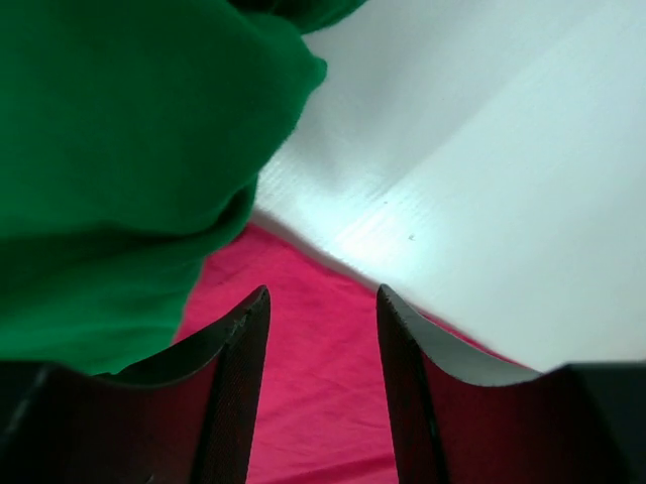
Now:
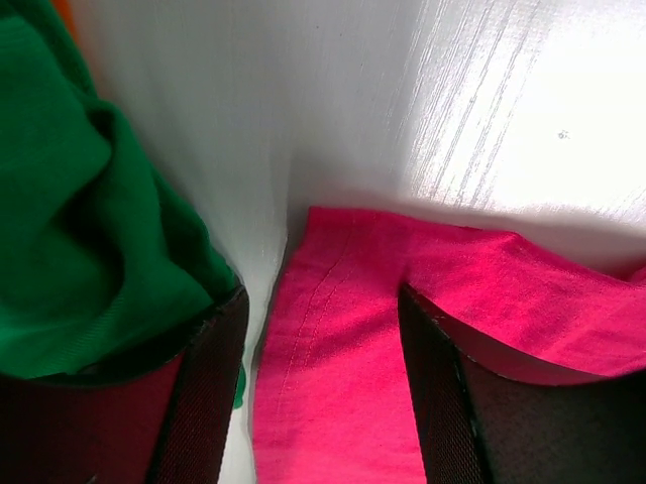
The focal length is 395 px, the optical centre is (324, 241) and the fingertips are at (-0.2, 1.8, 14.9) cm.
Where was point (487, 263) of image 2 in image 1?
[328, 295]
